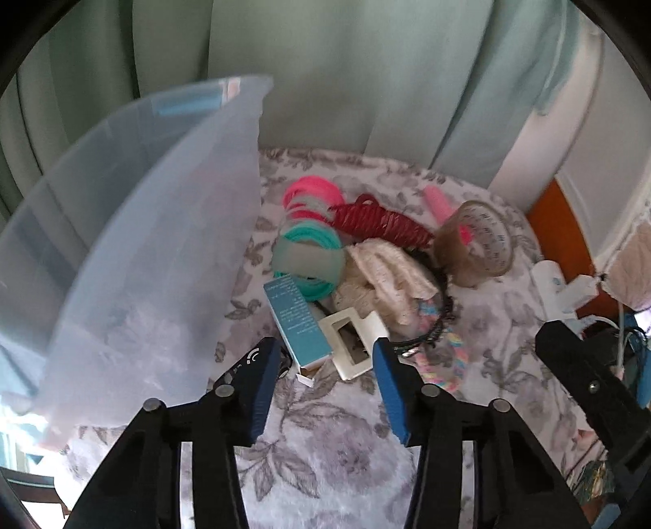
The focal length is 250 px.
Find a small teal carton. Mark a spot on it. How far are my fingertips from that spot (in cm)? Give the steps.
Where the fingertips would meet: pixel (323, 344), depth ≈ 13.1 cm
Small teal carton: pixel (306, 342), depth ≈ 16.4 cm
Ahead = object depth - fingertip depth = 16.4 - 13.1 = 3.3 cm
Right of the fingertips ≈ -1.2 cm
Down from the fingertips ≈ 0.8 cm
Distance = sqrt(ahead^2 + right^2 + down^2) = sqrt(3.3^2 + (-1.2)^2 + 0.8^2) = 3.6 cm
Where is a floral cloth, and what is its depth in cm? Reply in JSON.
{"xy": [326, 463], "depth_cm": 15.4}
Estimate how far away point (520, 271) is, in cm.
26.8
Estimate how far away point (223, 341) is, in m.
0.205
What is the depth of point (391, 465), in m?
0.153
